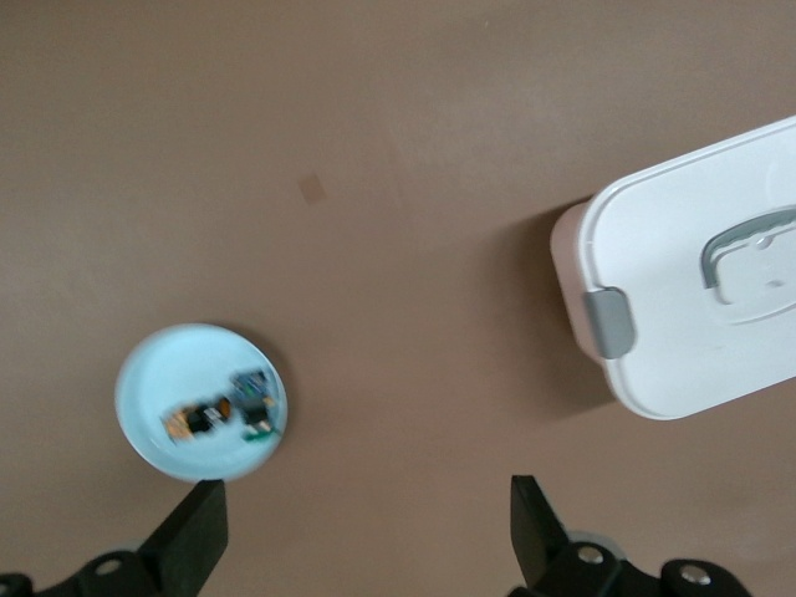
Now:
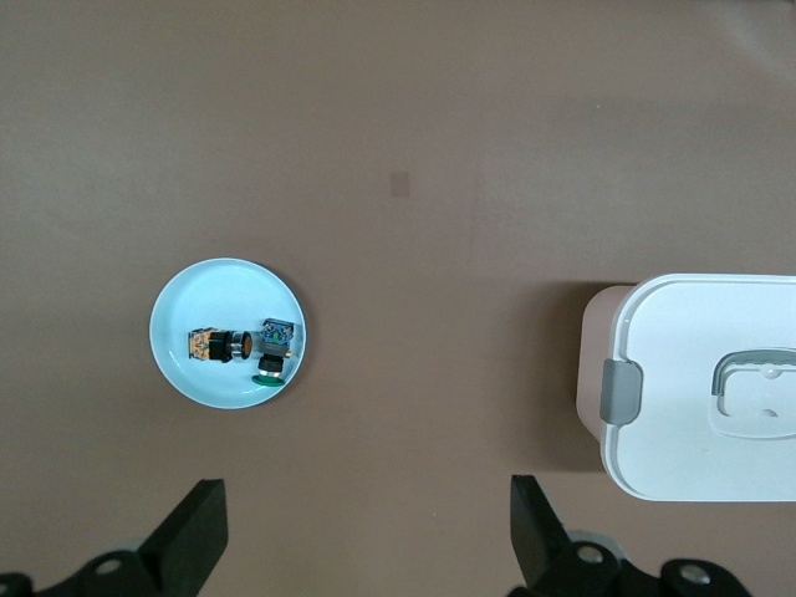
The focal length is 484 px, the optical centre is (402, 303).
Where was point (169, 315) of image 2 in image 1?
[138, 406]
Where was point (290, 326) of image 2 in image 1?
[259, 373]
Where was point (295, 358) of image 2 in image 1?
[278, 403]
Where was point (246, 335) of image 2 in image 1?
[221, 398]
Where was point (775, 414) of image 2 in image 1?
[781, 283]
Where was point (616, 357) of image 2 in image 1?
[592, 288]
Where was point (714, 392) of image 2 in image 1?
[708, 285]
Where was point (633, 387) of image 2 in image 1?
[621, 313]
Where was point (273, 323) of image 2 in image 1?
[239, 377]
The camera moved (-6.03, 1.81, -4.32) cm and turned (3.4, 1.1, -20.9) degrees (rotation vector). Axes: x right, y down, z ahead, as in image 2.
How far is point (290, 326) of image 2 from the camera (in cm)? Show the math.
Same point in image 1: (259, 373)
Lens distortion: small
With the camera's turn undone = (259, 373) rotated by (-3.4, -1.1, 20.9) degrees = (227, 344)
Parallax in x = 227 − 290 = -63 px
Pixels from centre = 227 − 402 = -175 px
Depth = (focal length × move right − pixels from centre × move ahead) / parallax = (484 × (-6.03) − (-175) × (-4.32)) / (-63) = (-2918.52 − 756) / (-63) = -3674.52 / (-63) = 58.3 cm
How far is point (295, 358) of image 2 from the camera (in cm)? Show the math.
Same point in image 1: (278, 403)
Lens distortion: small
With the camera's turn undone = (278, 403) rotated by (-3.4, -1.1, 20.9) degrees = (234, 380)
Parallax in x = 234 − 295 = -61 px
Pixels from centre = 234 − 402 = -168 px
Depth = (focal length × move right − pixels from centre × move ahead) / parallax = (484 × (-6.03) − (-168) × (-4.32)) / (-61) = (-2918.52 − 725.76) / (-61) = -3644.28 / (-61) = 59.7 cm
